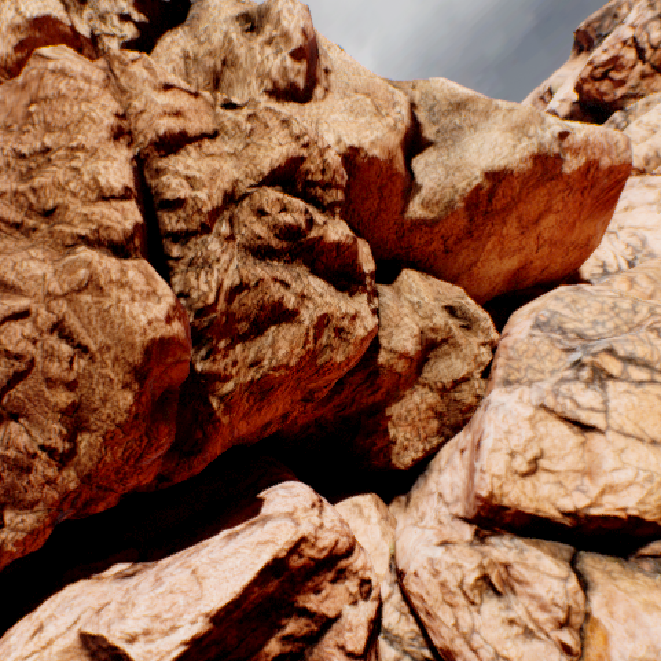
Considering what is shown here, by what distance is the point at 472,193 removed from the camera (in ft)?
40.3

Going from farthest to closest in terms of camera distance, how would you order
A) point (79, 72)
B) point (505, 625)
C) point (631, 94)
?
1. point (631, 94)
2. point (505, 625)
3. point (79, 72)

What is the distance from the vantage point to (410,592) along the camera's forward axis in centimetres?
1008

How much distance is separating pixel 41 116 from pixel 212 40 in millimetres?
6288

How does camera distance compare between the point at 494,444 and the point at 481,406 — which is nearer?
the point at 494,444

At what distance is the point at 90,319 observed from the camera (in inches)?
259

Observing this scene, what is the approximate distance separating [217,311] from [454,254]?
794 cm

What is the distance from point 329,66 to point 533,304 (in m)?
8.58

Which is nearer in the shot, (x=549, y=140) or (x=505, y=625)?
(x=505, y=625)

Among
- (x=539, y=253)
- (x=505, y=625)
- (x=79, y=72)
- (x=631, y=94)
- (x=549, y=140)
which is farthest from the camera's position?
(x=631, y=94)

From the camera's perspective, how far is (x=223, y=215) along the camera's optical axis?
343 inches

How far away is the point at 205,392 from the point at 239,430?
1492 millimetres

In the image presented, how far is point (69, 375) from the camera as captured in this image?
261 inches

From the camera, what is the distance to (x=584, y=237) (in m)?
14.2

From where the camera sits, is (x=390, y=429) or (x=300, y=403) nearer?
(x=300, y=403)

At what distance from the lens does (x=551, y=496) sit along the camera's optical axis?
30.1 feet

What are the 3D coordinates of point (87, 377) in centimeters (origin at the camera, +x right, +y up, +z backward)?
(-394, -76, -672)

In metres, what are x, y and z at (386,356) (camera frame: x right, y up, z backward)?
(1.46, -0.76, -12.02)

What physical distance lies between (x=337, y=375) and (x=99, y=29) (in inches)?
462

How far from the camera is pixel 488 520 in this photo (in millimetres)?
9696

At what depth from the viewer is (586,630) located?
8046 mm

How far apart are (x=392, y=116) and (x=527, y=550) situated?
34.8 feet

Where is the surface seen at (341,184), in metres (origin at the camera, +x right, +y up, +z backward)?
(0.19, 3.20, -10.23)
